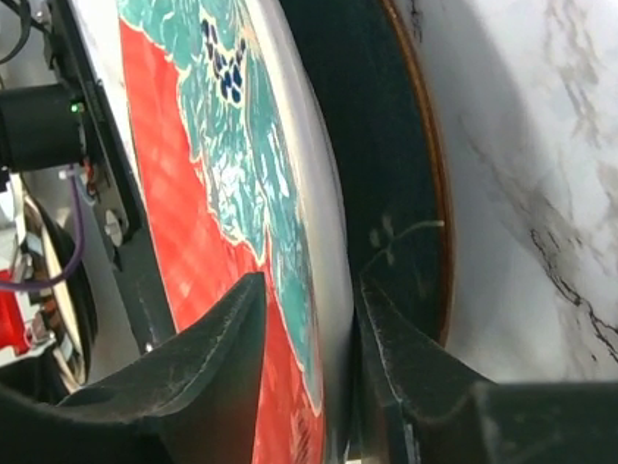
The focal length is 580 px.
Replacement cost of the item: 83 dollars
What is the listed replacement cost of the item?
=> 83 dollars
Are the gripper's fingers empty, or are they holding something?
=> They are holding the pale rim of a colourful dish.
Can you tell how far the spot at pixel 28,104 is from the camera? Roughly is fine. Reply in plain English.
=> The spot at pixel 28,104 sits about 418 millimeters away.
Which object has the greater depth, the spot at pixel 606,203 or the point near 370,119? Reply in plain English.
=> The point near 370,119 is farther.
Where along the depth axis is the spot at pixel 146,163, counting from the camera? Roughly is fine. Reply in plain English.
=> 289 millimeters.
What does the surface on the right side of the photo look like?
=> It is a white, marble-look surface with dark grey veins.
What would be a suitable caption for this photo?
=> A black gripper holds the rim of a red and teal patterned dish over a marble-look surface.
So how far is the spot at pixel 146,163 from the spot at pixel 121,301? Roughly is fine. Reply in plain English.
=> Approximately 267 millimeters.
